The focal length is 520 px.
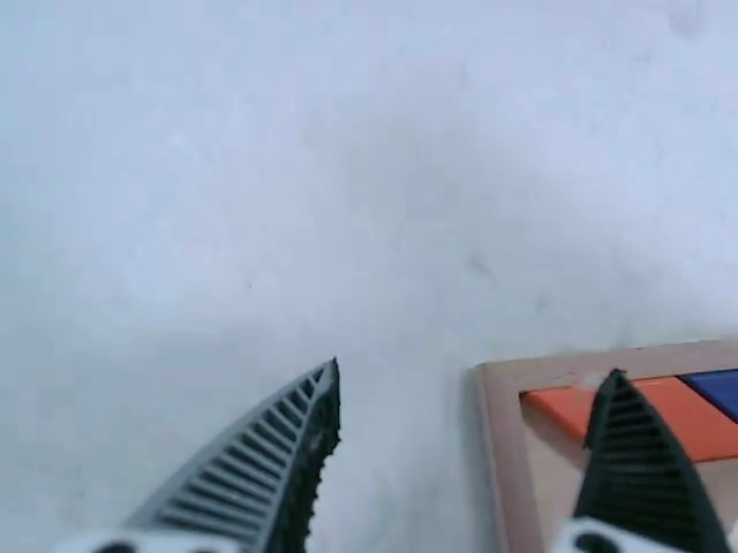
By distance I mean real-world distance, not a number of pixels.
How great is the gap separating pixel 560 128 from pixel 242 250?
121 mm

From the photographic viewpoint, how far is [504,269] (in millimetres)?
173

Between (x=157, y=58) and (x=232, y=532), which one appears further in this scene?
(x=157, y=58)

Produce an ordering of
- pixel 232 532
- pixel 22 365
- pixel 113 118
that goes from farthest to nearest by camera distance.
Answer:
1. pixel 113 118
2. pixel 22 365
3. pixel 232 532

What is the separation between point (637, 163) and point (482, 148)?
0.057 metres

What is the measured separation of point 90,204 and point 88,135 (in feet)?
0.078

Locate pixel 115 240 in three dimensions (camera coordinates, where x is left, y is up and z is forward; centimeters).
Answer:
(7.8, 1.1, 16.0)

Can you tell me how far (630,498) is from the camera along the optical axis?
0.086 meters

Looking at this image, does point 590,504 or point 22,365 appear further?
point 22,365

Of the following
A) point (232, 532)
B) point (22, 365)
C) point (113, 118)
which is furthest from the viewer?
point (113, 118)

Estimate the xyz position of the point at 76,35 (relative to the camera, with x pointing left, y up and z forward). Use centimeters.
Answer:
(9.9, 8.1, 17.6)

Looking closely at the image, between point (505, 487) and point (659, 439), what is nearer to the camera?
point (659, 439)

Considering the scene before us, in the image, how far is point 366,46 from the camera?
18.8cm

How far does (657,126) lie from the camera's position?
194 mm

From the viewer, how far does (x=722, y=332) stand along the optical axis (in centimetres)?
17.6

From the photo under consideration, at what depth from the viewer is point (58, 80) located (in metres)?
0.171

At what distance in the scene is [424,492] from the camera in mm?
152

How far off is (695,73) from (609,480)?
18.1cm

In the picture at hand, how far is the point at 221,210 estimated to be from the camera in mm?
167

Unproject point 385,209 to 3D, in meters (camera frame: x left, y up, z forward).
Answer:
(-0.006, 0.022, 0.173)

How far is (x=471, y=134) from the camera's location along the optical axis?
18.4 centimetres

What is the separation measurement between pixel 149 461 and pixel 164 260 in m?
0.058
